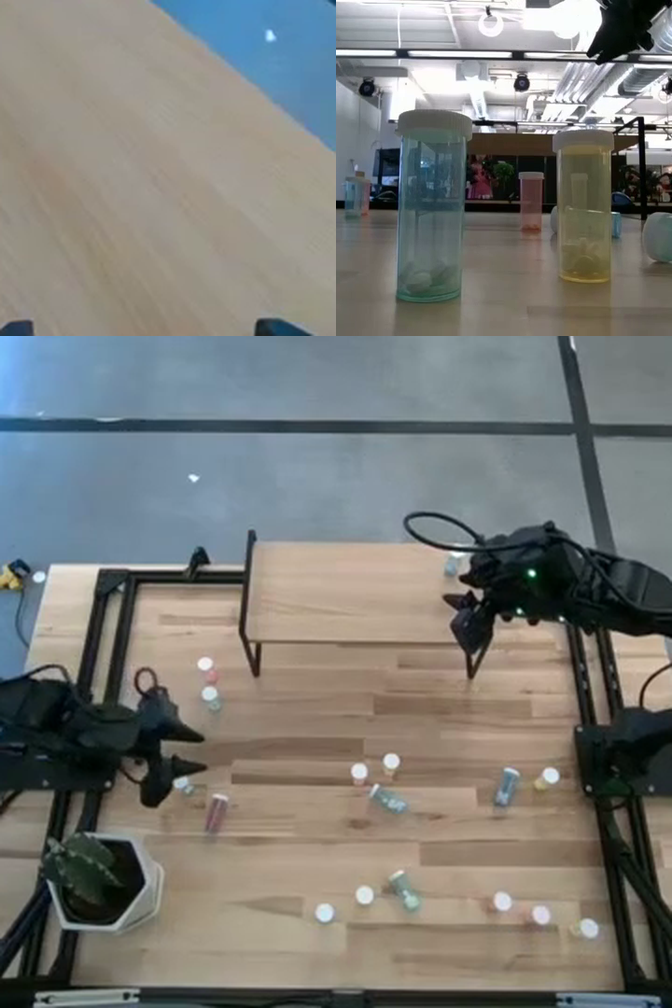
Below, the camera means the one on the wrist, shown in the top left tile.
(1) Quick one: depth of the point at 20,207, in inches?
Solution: 11.2 in.
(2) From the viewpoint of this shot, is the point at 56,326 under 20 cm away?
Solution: No.
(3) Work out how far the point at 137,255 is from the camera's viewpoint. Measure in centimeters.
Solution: 27.8 cm.
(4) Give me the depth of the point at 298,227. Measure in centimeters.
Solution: 29.7 cm.
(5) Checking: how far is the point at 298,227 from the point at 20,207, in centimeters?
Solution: 12.6 cm.
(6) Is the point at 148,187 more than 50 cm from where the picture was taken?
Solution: No.
